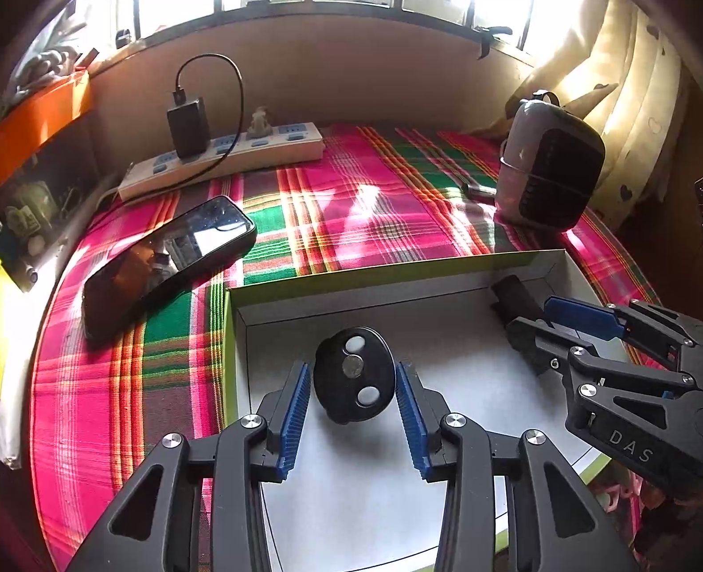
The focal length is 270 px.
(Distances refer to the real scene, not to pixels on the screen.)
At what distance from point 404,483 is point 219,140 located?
1.257 feet

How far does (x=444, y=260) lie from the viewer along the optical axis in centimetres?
14.8

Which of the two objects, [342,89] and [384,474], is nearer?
[384,474]

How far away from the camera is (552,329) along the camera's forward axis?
0.11 meters

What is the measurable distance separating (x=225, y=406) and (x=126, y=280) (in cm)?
14.9

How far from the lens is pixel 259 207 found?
227mm

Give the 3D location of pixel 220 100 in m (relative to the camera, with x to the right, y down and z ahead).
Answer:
(-0.205, -0.294, 0.320)

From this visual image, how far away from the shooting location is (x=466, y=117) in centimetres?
42.0

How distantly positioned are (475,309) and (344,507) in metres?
0.14

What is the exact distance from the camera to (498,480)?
10.3 cm

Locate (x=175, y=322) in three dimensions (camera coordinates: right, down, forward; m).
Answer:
(-0.114, 0.023, 0.150)

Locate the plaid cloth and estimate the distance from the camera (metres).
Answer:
(351,210), 0.227 metres

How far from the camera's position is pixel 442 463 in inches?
2.44

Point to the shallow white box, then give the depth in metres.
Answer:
[462,281], 0.166 metres

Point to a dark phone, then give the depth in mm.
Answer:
[170,263], 168 mm

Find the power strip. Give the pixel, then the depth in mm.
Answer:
[228,155], 253 mm

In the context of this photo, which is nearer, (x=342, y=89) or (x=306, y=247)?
(x=306, y=247)

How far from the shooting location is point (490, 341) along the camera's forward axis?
0.508 feet

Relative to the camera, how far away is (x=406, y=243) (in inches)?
8.11

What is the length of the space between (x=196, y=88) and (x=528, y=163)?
45.4cm

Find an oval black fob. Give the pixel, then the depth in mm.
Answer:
(353,375), 115 mm

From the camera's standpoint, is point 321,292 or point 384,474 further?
point 321,292
